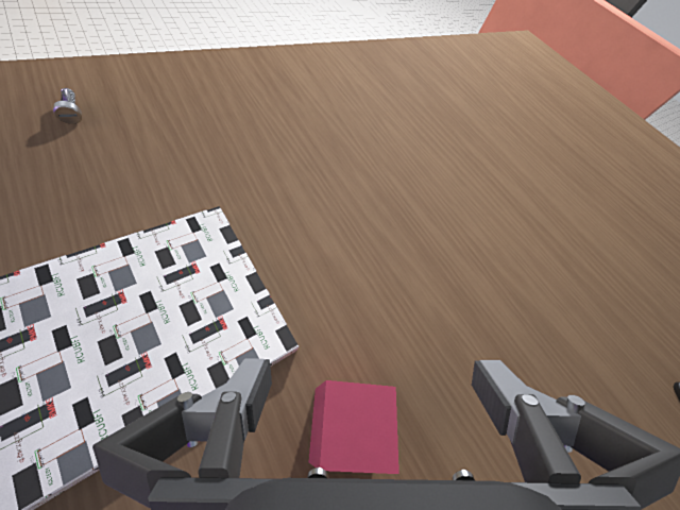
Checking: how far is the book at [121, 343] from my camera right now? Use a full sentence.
The estimated depth of the book at [121, 343] from the camera is 22.1cm.

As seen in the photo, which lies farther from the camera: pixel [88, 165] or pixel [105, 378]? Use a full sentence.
Of pixel [88, 165] and pixel [105, 378], the more distant from the viewpoint is pixel [88, 165].

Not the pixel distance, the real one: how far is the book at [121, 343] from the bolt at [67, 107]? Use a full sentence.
A string stretched from the book at [121, 343] to the bolt at [67, 107] would measure 26.8cm.

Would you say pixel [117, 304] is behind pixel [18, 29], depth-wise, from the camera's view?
No

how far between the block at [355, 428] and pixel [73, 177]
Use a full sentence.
The vector from the block at [355, 428] to pixel [73, 177] has a length of 34.9cm.

